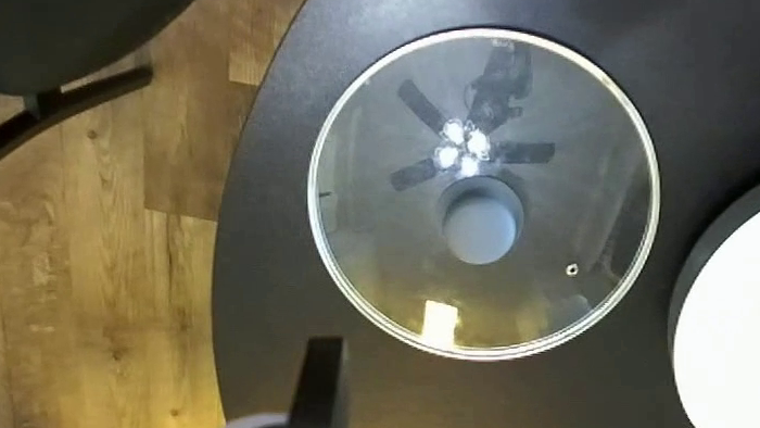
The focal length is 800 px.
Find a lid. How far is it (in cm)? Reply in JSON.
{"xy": [482, 183], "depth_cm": 57.6}
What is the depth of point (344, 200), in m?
0.623
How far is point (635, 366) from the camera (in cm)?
65.5
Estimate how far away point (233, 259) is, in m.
0.659
